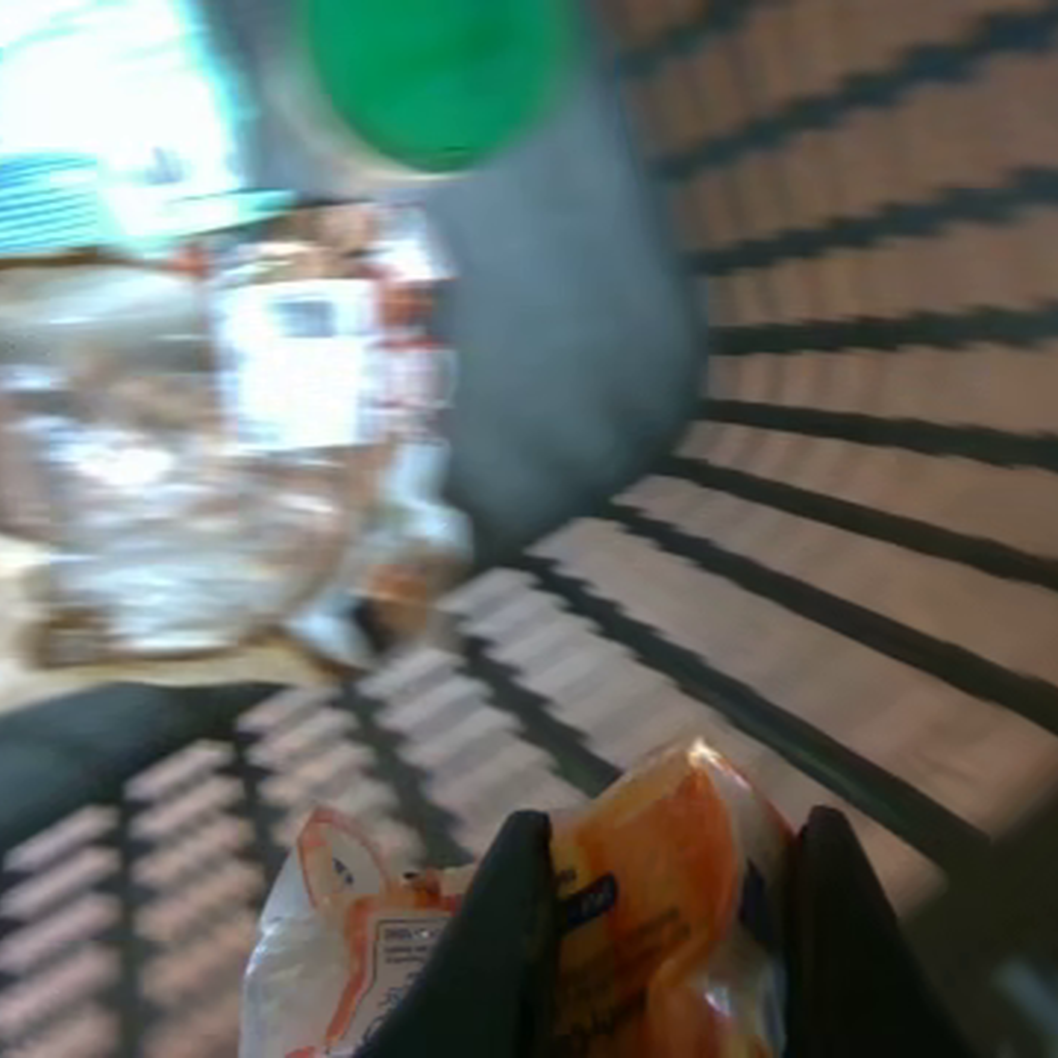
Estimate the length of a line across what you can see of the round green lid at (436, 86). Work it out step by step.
Physical span ≈ 5.9 cm
Edges: (321, 86), (556, 86)
Span in the image = 556 − 321 = 235 px
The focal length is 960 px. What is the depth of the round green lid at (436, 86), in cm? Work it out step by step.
Depth = focal length × physical span ÷ span in the image = 960 × 5.9 ÷ 235 = 24.1 cm
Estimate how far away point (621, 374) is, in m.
0.352
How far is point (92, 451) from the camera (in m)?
0.265
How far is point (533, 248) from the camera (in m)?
0.333
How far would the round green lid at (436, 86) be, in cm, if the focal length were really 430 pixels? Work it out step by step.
Depth = focal length × physical span ÷ span in the image = 430 × 5.9 ÷ 235 = 10.8 cm
